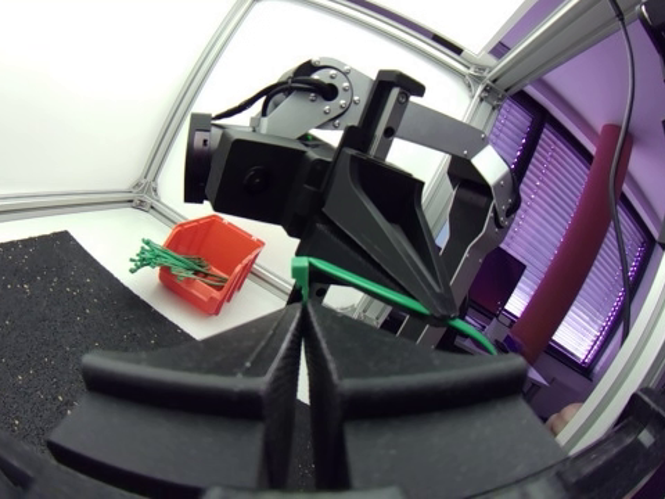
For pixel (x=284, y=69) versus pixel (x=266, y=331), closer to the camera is pixel (x=266, y=331).
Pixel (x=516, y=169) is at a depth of 232.4 cm.
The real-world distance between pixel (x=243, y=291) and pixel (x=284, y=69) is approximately 58.3 cm.
